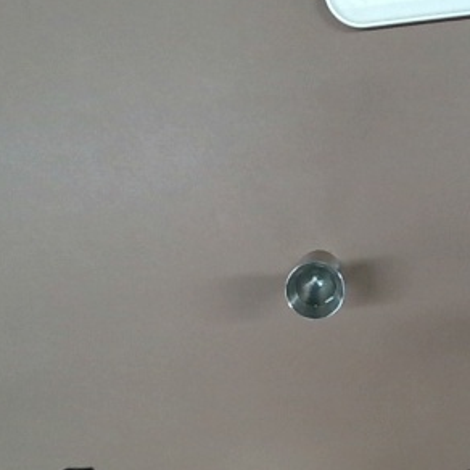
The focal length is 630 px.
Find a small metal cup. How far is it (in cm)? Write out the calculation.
Location: (313, 288)
Edge pixels: (285, 284), (345, 284)
Apparent size = 345 - 285 = 60 px
True size: about 4.8 cm
Depth = focal length * true size / apparent size = 630 * 4.8 / 60 = 50.4 cm
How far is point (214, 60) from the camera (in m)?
0.585
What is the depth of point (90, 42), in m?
0.585
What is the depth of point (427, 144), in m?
0.591
